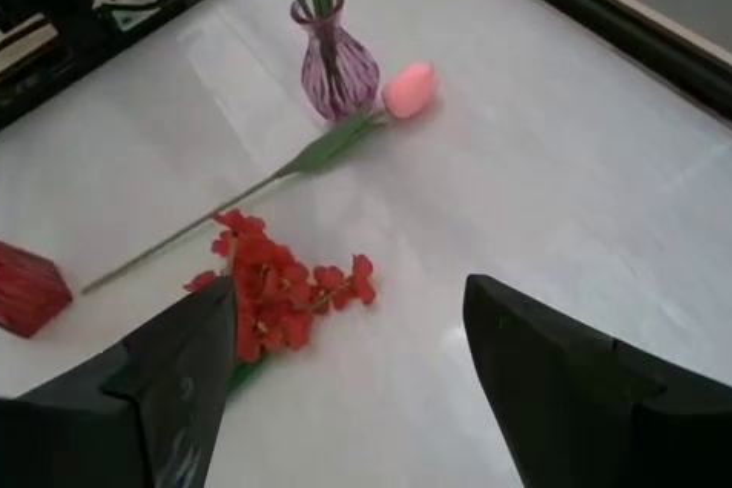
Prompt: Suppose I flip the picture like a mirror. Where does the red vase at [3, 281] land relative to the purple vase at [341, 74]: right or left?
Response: Right

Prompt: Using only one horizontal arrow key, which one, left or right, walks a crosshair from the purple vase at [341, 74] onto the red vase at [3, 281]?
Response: Left

